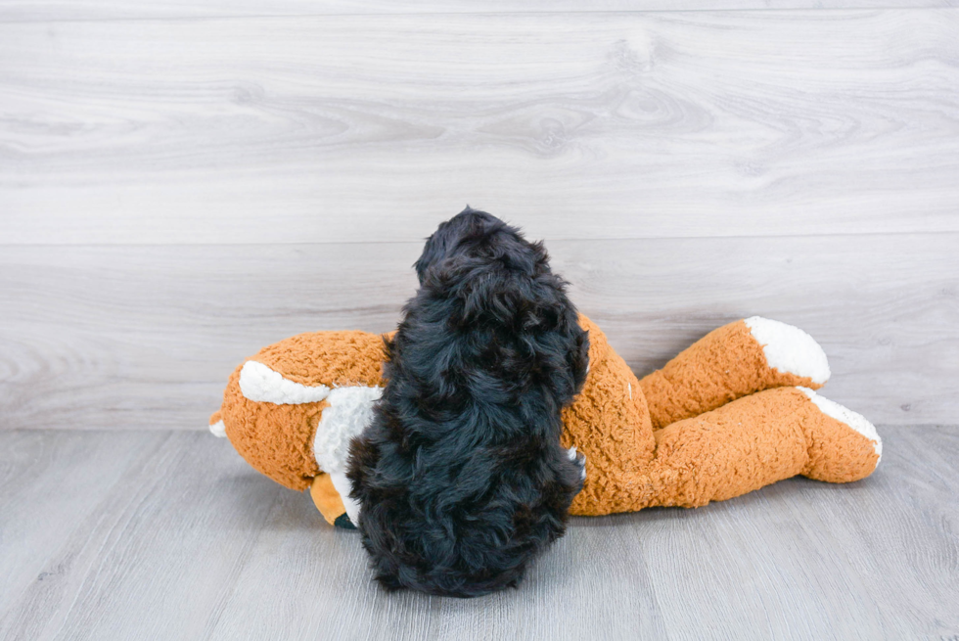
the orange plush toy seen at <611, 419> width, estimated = 0.160 metres
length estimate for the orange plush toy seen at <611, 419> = 0.540 metres
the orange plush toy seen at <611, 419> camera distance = 0.700 metres
